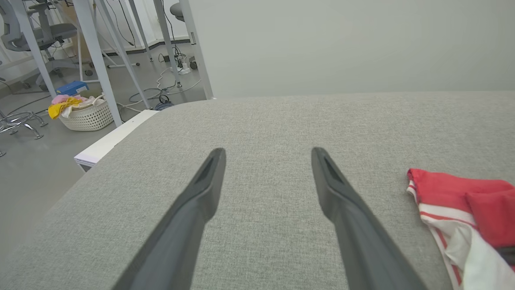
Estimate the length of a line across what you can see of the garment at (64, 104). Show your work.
Real span ≈ 16.6 cm
Endpoints: (48, 114), (76, 97)
Span in pixels = sqrt((76 - 48)^2 + (114 - 97)^2) = 33 px
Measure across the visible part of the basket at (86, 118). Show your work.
Real span ≈ 13.9 cm
Endpoints: (81, 107), (92, 130)
Span in pixels = sqrt((92 - 81)^2 + (130 - 107)^2) = 25 px
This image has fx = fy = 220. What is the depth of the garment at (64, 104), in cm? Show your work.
Depth = focal length * real span / span in pixels = 220 * 16.6 / 33 = 110.7 cm
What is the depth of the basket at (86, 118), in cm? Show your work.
Depth = focal length * real span / span in pixels = 220 * 13.9 / 25 = 122.3 cm
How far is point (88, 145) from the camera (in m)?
1.13
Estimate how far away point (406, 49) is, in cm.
54.9
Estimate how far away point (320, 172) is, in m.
0.09
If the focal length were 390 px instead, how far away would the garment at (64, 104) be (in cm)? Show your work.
Depth = focal length * real span / span in pixels = 390 * 16.6 / 33 = 196.2 cm
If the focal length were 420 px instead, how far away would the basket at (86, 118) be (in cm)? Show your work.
Depth = focal length * real span / span in pixels = 420 * 13.9 / 25 = 233.5 cm
